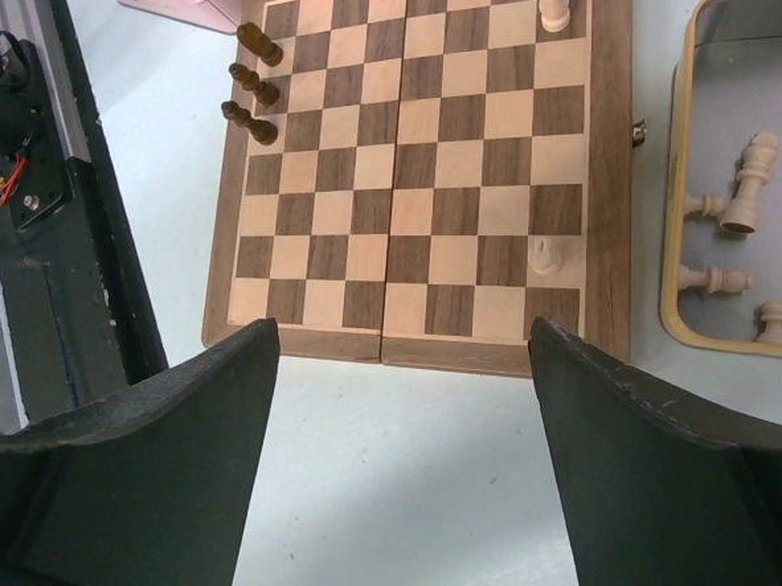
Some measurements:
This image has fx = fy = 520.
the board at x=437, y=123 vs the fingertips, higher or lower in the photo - higher
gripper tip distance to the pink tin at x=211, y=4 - 37.0 centimetres
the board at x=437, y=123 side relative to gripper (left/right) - right
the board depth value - 33.2 centimetres
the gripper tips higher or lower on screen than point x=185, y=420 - higher
